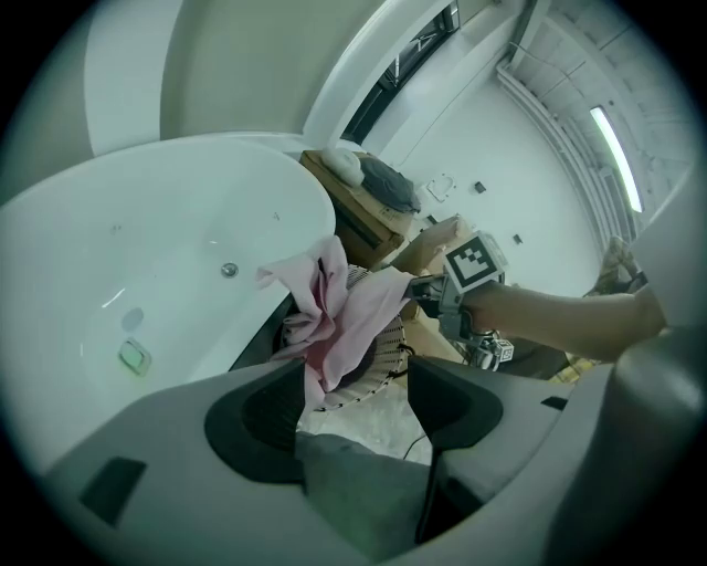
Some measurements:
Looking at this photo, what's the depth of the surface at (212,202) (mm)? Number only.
490
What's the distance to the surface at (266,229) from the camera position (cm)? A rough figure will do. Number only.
60
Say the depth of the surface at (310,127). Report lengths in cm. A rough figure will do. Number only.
80
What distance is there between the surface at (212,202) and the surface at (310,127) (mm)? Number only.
756
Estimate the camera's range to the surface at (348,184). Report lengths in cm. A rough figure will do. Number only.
55
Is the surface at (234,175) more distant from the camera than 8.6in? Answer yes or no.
yes
